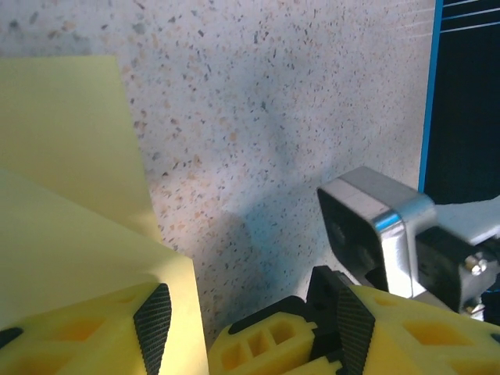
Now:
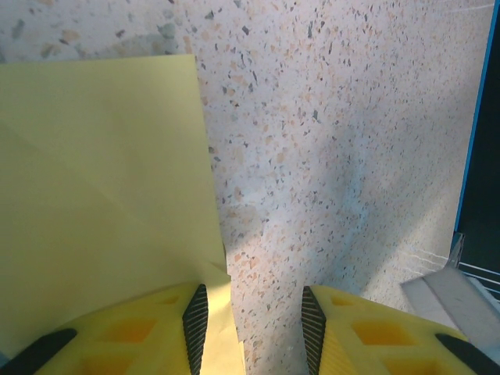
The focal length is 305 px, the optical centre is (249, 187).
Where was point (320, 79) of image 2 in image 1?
[266, 77]
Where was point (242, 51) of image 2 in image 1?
[198, 49]
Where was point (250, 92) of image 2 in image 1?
[205, 80]
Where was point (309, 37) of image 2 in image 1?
[255, 43]
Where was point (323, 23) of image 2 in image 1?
[267, 33]
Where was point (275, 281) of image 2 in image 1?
[232, 243]
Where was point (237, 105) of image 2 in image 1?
[194, 89]
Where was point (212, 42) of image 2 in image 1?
[174, 39]
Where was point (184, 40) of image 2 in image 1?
[152, 36]
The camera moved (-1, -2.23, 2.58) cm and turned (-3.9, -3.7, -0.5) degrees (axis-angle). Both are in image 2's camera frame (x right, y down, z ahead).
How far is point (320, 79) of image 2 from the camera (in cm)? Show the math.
Same point in image 1: (266, 77)
Lens distortion: small
Without the rotation = (266, 77) rotated by (3.9, 3.7, 0.5) degrees = (288, 52)
Parallax in x = 288 - 320 = -32 px
Pixels from centre = 288 - 249 = 39 px
Depth = (focal length * move right - pixels from centre * move ahead) / parallax = (305 * (-1) - 39 * 2.58) / (-32) = (-305 - 100.62) / (-32) = -405.62 / (-32) = 12.7 cm
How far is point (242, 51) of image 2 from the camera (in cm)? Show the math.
Same point in image 1: (198, 49)
Lens distortion: small
Without the rotation = (198, 49) rotated by (3.9, 3.7, 0.5) degrees = (218, 24)
Parallax in y = 24 - 51 = -27 px
Pixels from centre = 24 - 187 = -163 px
Depth = (focal length * move down - pixels from centre * move ahead) / parallax = (305 * (-2.23) - (-163) * 2.58) / (-27) = (-680.15 - (-420.54)) / (-27) = -259.61 / (-27) = 9.6 cm
